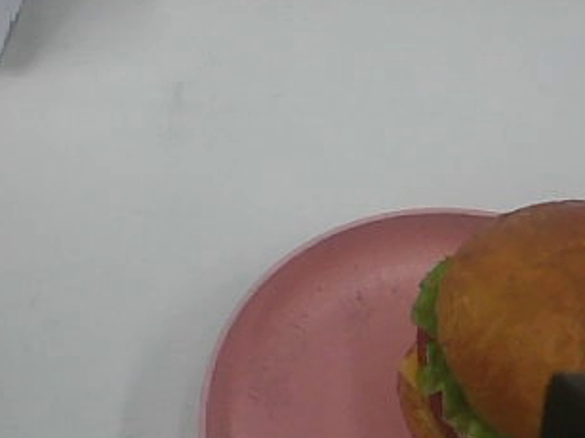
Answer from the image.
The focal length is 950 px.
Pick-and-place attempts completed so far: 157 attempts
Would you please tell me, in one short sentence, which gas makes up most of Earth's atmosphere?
Nitrogen makes up most of Earth's atmosphere.
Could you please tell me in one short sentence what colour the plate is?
The plate is pink.
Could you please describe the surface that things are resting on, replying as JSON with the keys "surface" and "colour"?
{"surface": "smooth, flat surface", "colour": "white"}
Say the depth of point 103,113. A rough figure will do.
approx. 0.51m
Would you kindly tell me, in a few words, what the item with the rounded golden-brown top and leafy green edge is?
A burger in a bun
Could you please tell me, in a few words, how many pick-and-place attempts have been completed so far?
157 attempts
